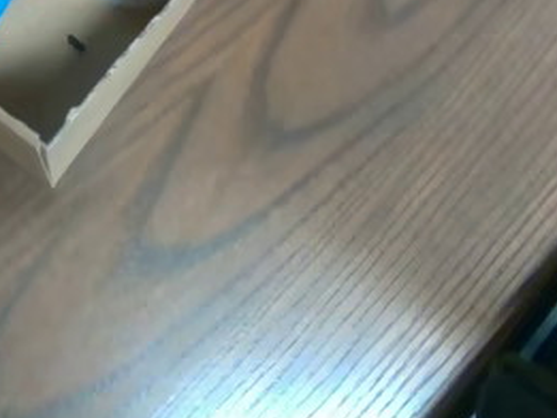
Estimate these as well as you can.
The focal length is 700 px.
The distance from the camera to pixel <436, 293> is 390 millimetres.
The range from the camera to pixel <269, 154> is 375 millimetres.
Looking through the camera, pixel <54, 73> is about 349 millimetres away.
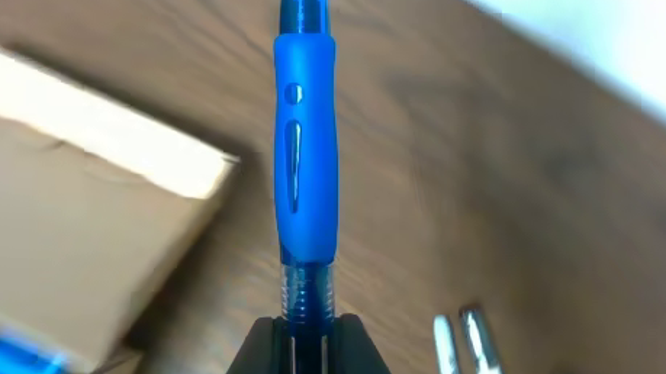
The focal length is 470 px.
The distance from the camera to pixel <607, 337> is 342 millimetres.
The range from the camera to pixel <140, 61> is 337 millimetres.
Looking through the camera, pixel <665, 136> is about 388 millimetres away.
